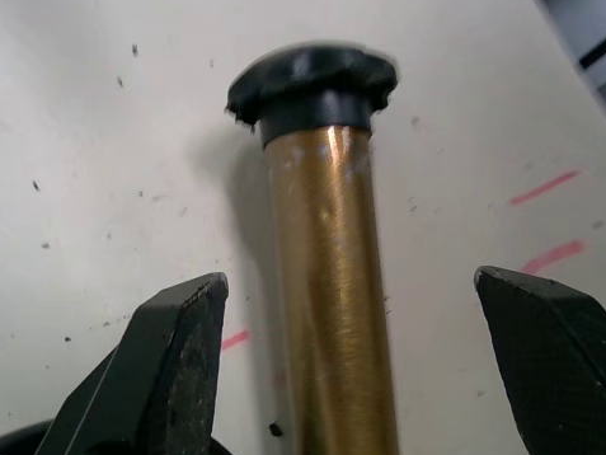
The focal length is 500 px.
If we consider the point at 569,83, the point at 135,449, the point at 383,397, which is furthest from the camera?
the point at 569,83

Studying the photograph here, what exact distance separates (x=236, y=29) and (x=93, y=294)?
100mm

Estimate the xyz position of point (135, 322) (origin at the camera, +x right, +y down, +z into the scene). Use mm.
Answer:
(-26, 14, 76)

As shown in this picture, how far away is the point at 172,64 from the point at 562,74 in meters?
0.129

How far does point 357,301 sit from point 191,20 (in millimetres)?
112

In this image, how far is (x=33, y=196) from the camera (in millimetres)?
166

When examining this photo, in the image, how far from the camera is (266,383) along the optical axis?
0.152m

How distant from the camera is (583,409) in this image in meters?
0.067

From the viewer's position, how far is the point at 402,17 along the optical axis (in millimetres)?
167

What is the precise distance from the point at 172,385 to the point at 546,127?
0.142 metres

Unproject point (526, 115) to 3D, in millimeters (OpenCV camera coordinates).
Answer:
(71, -36, 159)

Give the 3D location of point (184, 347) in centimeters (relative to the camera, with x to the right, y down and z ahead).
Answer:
(-1.8, 1.8, 7.4)

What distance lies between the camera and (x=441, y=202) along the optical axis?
0.156 meters

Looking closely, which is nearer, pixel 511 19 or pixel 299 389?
pixel 299 389

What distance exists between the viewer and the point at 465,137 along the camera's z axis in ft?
0.521

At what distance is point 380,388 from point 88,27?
0.503ft

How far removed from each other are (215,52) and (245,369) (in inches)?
4.13

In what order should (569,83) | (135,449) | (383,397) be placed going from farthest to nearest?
1. (569,83)
2. (383,397)
3. (135,449)

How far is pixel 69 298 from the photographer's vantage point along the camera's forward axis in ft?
0.526

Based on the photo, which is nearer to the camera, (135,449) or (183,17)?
(135,449)

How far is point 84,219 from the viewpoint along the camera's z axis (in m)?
0.164

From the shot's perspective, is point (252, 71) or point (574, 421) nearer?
point (574, 421)

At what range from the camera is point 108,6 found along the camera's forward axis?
0.175m
